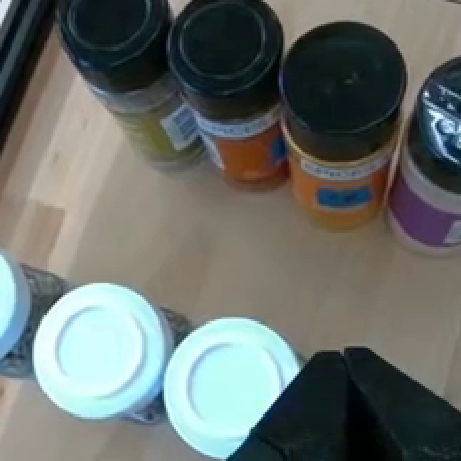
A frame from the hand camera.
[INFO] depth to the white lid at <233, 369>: 21 cm.
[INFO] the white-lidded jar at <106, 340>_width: 4 cm.
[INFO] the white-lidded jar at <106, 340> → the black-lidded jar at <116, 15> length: 12 cm.
